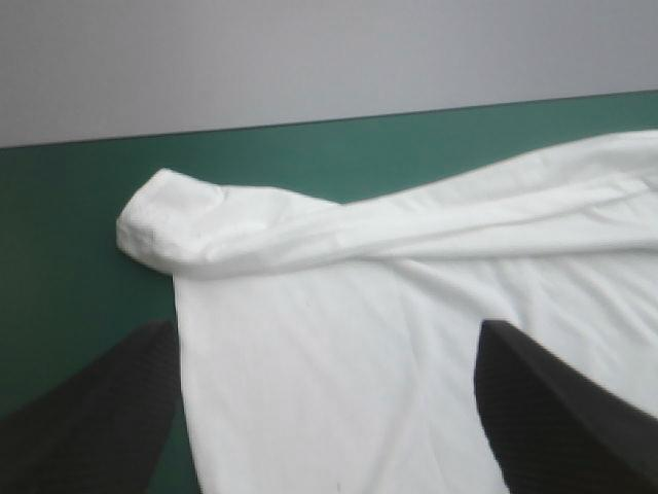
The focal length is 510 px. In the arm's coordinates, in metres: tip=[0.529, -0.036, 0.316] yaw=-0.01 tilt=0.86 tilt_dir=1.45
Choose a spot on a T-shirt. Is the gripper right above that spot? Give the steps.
T-shirt: pixel (330, 316)
Going straight down, the gripper lands at: (288, 445)
Gap right in the image ≈ 0.030 m
Gap up in the image ≈ 0.083 m
Image right, in the arm's axes = (cos(yaw), sin(yaw)) = (cos(-0.01), sin(-0.01)) = (1.000, -0.010)
Image up, in the arm's axes = (-sin(yaw), cos(yaw)) = (0.010, 1.000)
Move = gap right × image right + gap up × image up = 0.030 × (1.000, -0.010) + 0.083 × (0.010, 1.000) = (0.031, 0.083) m
Goal = tip + move = (0.529, -0.036) + (0.031, 0.083) = (0.560, 0.047) m
Distance to move = √(0.031² + 0.083²) = 0.089 m
Lined up (within 0.02 m)? 0.089 ≥ 0.02, so no
